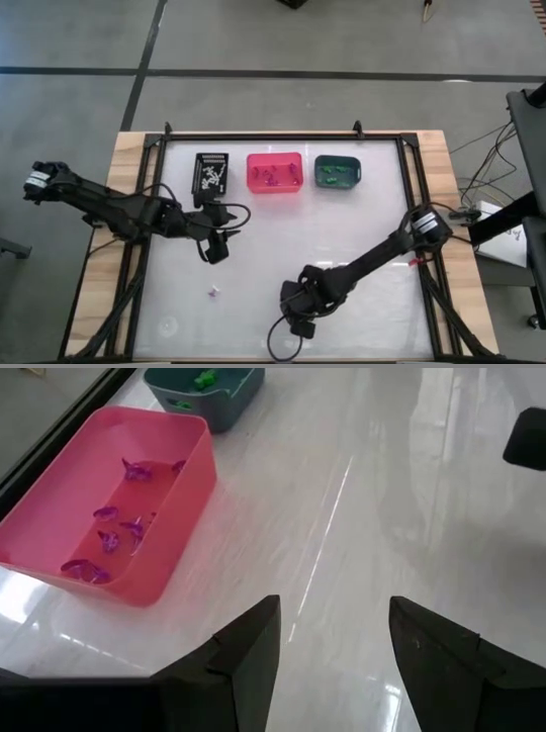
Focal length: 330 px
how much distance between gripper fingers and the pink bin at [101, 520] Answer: 32.2 cm.
